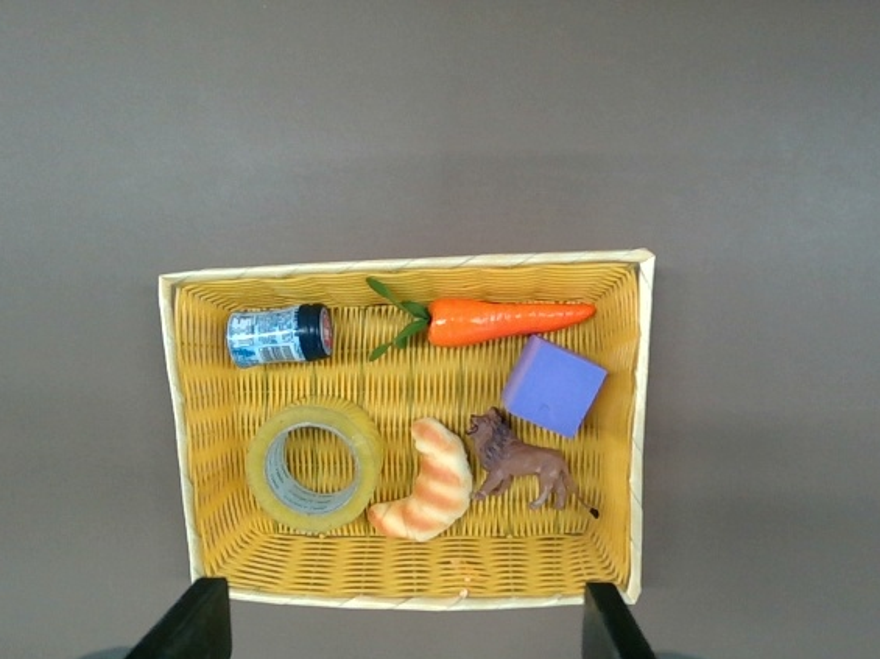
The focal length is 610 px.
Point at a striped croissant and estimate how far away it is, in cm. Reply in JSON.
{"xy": [422, 514], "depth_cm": 52.8}
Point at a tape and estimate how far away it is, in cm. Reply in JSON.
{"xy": [309, 510], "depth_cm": 52.6}
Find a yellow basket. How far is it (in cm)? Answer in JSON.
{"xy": [513, 553], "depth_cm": 55.1}
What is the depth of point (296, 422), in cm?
50.3
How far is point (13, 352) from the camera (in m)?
0.56
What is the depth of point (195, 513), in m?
0.52
